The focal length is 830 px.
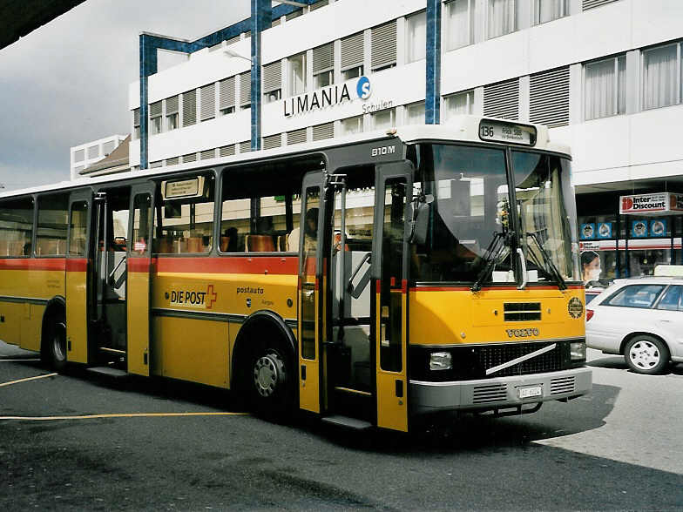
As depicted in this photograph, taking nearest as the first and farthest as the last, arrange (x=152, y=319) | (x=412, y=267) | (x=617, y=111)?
(x=412, y=267) → (x=152, y=319) → (x=617, y=111)

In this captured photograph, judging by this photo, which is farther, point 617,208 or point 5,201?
point 617,208

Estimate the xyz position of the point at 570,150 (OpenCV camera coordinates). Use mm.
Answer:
(2434, -1127, 8873)

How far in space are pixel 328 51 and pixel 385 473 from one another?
29.1 meters

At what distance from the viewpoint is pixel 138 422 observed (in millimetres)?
9046

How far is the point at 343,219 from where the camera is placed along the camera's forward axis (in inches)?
332

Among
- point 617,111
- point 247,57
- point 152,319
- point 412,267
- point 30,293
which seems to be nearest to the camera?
point 412,267

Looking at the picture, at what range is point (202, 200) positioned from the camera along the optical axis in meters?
10.4

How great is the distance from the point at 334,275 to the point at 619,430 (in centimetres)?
340

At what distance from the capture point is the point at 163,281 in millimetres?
10896

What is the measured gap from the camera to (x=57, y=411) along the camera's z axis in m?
9.75

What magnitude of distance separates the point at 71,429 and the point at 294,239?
3078 mm

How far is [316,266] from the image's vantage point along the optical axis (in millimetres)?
8458

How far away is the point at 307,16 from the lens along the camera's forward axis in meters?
35.1

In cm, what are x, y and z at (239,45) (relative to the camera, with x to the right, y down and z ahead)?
(-493, -1013, 3987)

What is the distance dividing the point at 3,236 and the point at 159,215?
17.7 ft

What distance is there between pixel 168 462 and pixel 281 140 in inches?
1209

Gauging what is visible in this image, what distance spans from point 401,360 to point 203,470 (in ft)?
6.59

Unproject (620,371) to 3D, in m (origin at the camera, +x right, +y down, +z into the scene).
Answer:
(4.65, 1.92, 13.88)

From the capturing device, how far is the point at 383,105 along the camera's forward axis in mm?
31324

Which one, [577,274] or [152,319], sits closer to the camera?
[577,274]

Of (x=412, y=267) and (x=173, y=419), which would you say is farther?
(x=173, y=419)

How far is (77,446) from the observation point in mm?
7843
